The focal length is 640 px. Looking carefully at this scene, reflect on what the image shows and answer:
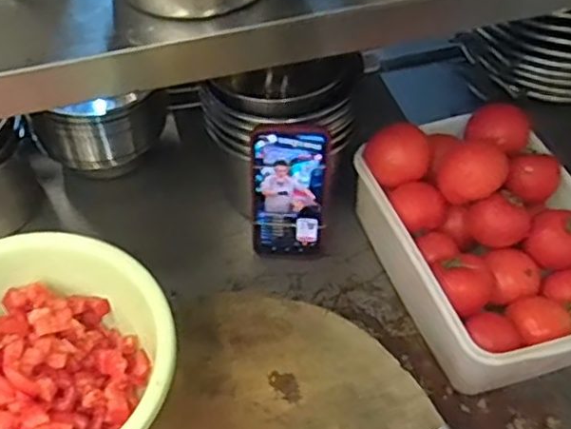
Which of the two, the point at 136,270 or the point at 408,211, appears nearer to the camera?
the point at 136,270

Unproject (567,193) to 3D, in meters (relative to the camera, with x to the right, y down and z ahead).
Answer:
(0.288, -0.018, 0.693)

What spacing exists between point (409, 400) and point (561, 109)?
49.2cm

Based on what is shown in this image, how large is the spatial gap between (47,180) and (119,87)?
6.71 inches

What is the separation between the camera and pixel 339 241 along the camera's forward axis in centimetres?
74.5

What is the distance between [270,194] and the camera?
68.2cm

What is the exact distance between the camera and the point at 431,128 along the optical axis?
74.8 cm

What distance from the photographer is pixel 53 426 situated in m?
0.461

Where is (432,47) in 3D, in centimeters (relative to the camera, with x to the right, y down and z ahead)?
(18.0, -20.3, 84.5)

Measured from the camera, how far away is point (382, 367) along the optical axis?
1.815 feet

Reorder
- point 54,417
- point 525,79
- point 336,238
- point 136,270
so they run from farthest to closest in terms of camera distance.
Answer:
1. point 525,79
2. point 336,238
3. point 136,270
4. point 54,417

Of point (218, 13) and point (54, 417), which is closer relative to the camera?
point (54, 417)

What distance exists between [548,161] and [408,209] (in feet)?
0.477

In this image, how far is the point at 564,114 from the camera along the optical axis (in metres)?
0.861

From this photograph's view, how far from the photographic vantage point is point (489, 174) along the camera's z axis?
2.133 ft

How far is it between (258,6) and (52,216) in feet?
1.264

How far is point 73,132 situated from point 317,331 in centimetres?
37.8

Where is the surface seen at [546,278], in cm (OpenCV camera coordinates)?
(25.8, 6.5, 65.8)

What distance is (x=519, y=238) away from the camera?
0.648m

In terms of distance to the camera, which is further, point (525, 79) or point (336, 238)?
point (525, 79)

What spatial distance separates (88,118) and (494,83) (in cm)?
48.1

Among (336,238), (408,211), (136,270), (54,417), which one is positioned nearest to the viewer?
(54,417)

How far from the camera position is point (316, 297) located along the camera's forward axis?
0.704 m
